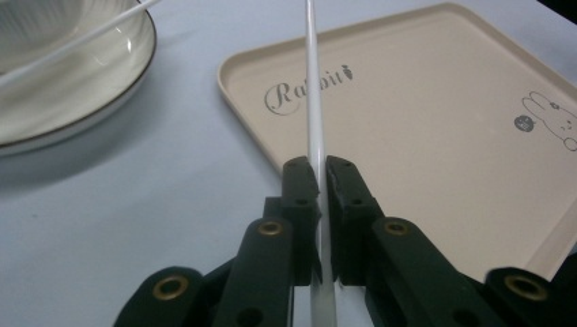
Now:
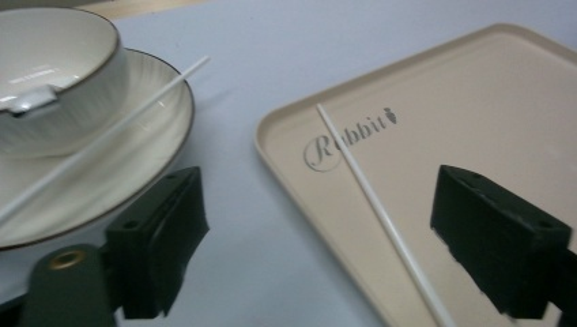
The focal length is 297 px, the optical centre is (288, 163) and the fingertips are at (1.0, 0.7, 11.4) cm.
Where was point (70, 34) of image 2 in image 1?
out of view
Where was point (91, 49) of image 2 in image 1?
out of view
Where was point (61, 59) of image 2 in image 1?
out of view
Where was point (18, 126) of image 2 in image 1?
out of view
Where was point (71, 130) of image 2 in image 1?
[18, 39]
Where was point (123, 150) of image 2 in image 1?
[75, 76]
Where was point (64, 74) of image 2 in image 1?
out of view
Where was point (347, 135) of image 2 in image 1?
[306, 85]
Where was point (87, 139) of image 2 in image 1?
[37, 54]
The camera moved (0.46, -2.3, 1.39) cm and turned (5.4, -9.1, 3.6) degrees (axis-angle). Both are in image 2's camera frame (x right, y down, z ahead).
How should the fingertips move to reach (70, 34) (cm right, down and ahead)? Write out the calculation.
Same point in image 1: out of view, so can't triangulate
Depth by eye ≈ 20.8 cm
Right of the camera ≈ -15.5 cm
Down from the camera ≈ -9.2 cm
From the fingertips = (right, down, depth) - fingertips = (-15.5, -9.2, 20.8) - (1.0, 0.7, 11.4) = (-16.5, -9.9, 9.4) cm
If I closed now, would that point be between the fingertips? no
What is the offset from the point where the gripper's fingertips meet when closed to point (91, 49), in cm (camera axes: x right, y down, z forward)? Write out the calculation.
Same point in image 1: out of view, so can't triangulate
Depth by eye ≈ 20.7 cm
Right of the camera ≈ -13.9 cm
Down from the camera ≈ -8.1 cm
From the fingertips = (right, down, depth) - fingertips = (-13.9, -8.1, 20.7) - (1.0, 0.7, 11.4) = (-14.9, -8.8, 9.3) cm
If I closed now, would that point be between the fingertips? no
